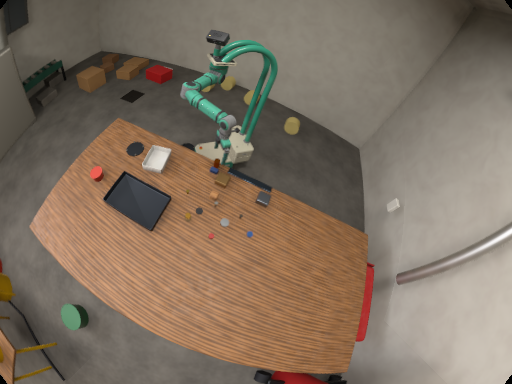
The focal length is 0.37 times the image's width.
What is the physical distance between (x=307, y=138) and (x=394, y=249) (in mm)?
2409

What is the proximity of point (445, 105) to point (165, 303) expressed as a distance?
12.422 feet

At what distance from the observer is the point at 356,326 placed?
1.06m

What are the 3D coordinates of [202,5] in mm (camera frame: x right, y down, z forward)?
(-1034, -3603, 2279)

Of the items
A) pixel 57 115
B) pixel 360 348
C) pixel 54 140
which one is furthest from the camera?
pixel 57 115

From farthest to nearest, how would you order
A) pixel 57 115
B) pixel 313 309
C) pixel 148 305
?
1. pixel 57 115
2. pixel 313 309
3. pixel 148 305

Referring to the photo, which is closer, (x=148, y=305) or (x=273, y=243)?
(x=148, y=305)

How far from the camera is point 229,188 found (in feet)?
4.40

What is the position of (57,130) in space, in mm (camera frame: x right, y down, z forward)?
(-3338, -1034, 1791)

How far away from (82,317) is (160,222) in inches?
55.98

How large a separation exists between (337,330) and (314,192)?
1.99m

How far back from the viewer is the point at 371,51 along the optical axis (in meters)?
2.21

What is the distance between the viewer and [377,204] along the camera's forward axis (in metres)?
2.61

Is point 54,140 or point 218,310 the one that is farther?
point 54,140

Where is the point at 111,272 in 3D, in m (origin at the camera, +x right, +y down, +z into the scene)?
(-0.838, 0.467, 0.804)

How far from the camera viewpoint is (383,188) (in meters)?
2.60

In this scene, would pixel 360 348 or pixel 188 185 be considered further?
pixel 360 348

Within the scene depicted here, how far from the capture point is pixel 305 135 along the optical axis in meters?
3.39

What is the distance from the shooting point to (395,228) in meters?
2.03

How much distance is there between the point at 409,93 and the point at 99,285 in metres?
4.86

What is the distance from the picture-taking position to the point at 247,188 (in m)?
1.39

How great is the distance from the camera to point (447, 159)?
143.7cm

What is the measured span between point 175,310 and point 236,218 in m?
0.70
